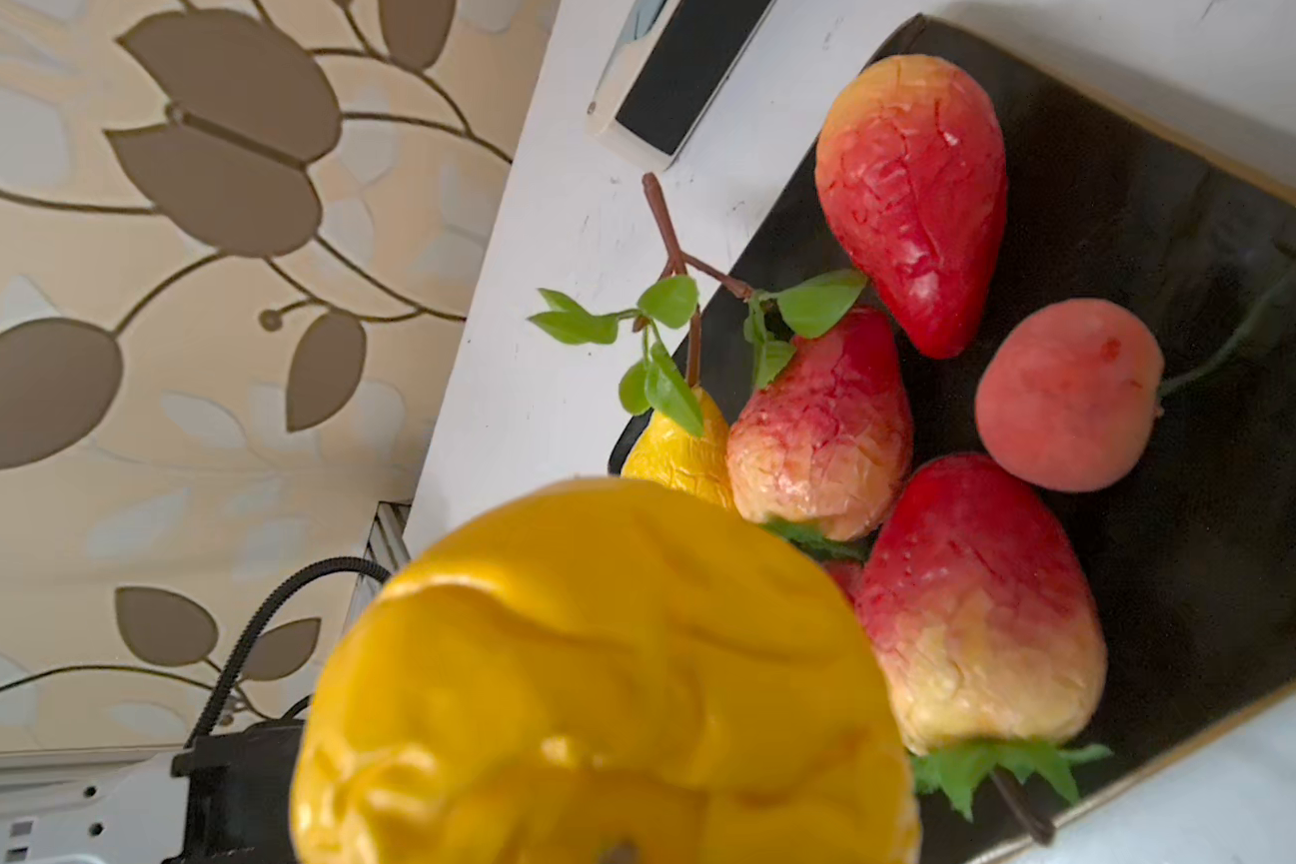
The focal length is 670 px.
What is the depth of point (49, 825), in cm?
31.3
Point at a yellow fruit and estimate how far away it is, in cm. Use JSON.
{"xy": [605, 802], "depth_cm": 5.8}
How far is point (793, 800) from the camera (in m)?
0.060
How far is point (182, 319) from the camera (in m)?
0.526
